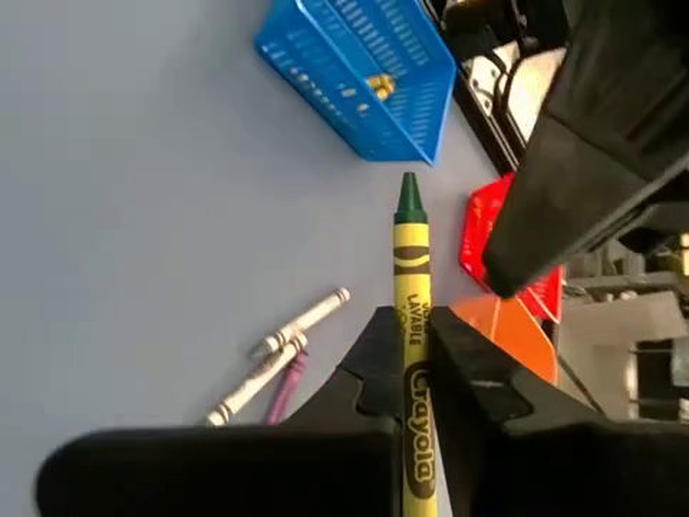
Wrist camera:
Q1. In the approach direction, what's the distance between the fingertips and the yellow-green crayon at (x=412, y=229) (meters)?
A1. I'd say 0.008 meters.

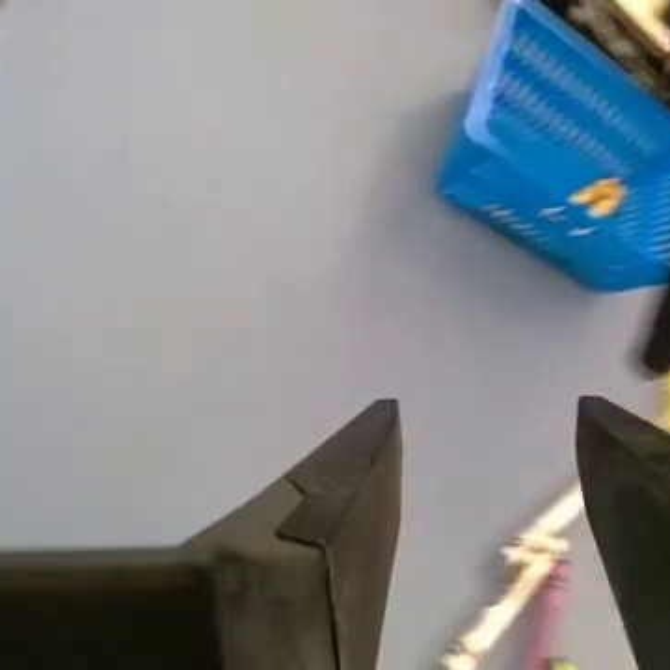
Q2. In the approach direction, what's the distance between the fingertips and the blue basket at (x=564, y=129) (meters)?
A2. I'd say 0.304 meters.

